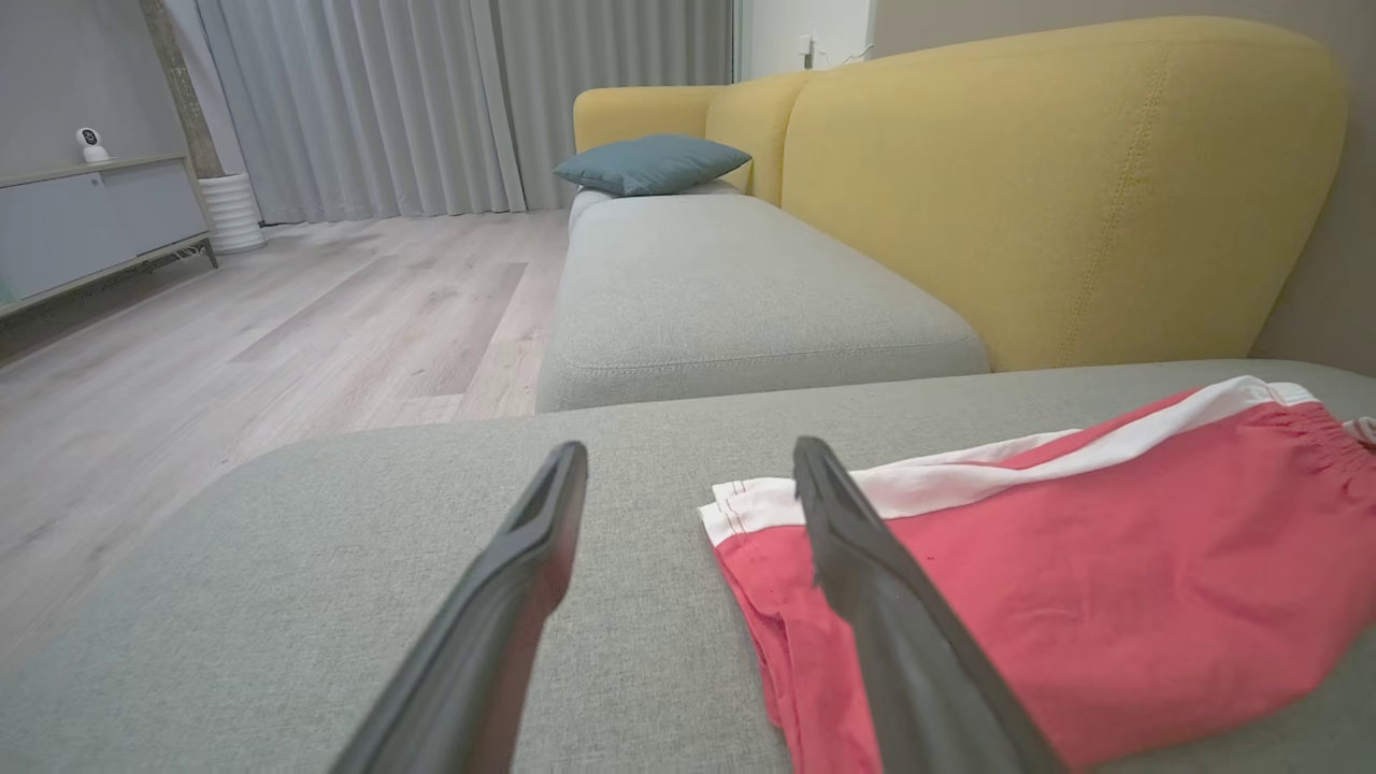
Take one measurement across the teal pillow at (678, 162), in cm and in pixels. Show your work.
Real span ≈ 65.2 cm
Opposite edges: (555, 172), (751, 157)
Span in pixels = √((751 − 555)² + (172 − 157)²) = 197 px
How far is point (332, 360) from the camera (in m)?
1.420
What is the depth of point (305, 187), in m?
3.203
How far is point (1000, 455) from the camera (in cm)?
29.1
